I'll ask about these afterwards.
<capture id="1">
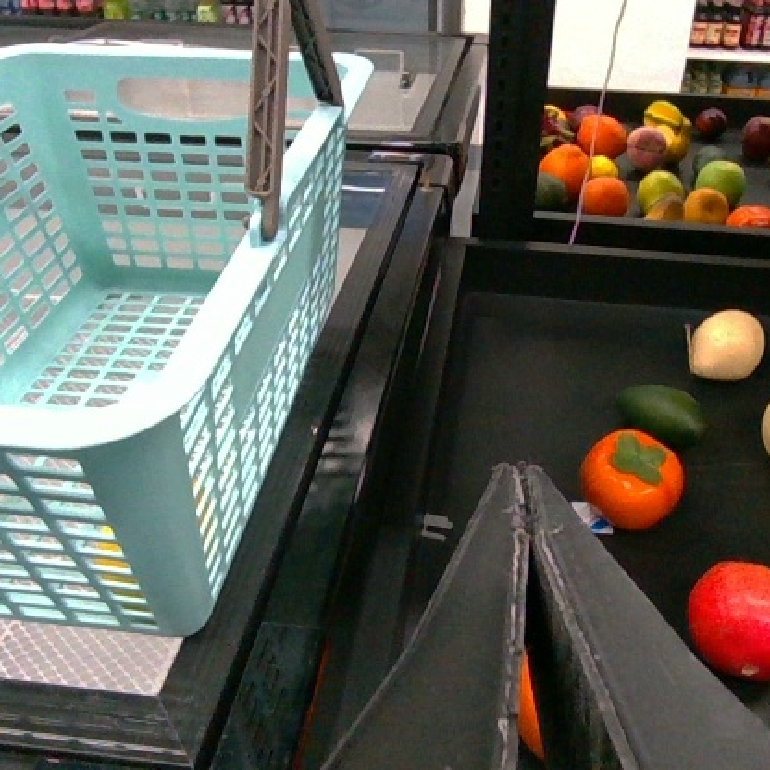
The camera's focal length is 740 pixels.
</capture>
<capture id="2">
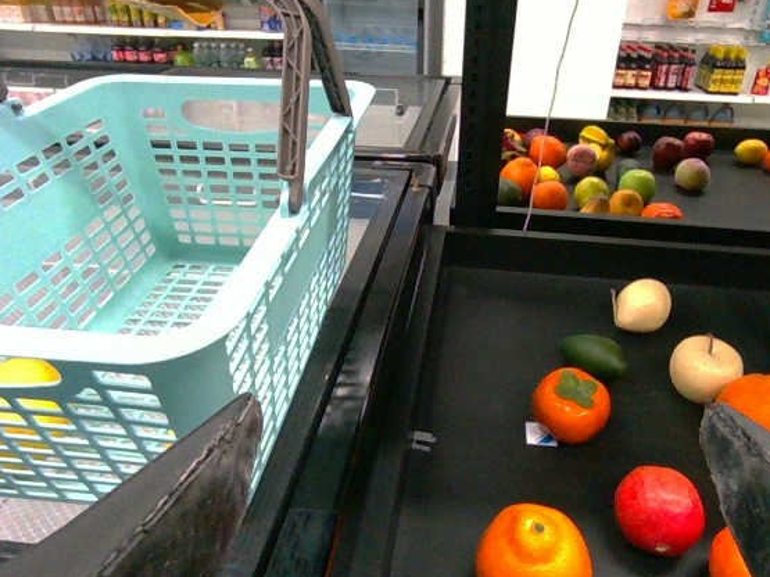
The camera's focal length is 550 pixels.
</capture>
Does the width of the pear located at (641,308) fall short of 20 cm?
Yes
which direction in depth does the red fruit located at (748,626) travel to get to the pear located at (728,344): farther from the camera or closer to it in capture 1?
Farther
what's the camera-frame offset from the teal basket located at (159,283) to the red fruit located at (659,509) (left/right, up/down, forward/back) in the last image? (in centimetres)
Right: 49.0 cm, down: 20.7 cm and back: 7.5 cm
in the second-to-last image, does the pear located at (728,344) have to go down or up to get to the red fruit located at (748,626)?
Down
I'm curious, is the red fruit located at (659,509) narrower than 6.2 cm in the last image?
No
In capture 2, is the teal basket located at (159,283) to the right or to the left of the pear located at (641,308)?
Left
